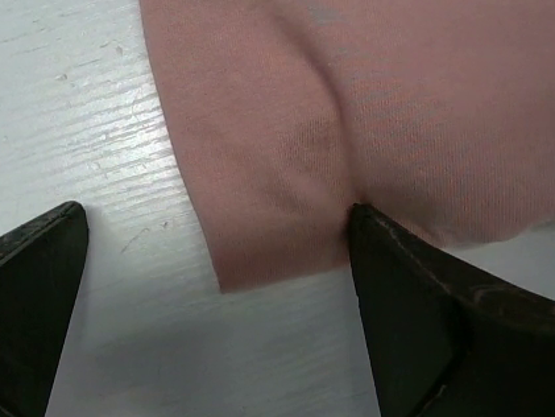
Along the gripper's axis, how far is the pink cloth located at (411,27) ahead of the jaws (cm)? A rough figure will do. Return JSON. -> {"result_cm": 4}
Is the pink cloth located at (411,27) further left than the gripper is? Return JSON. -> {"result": false}
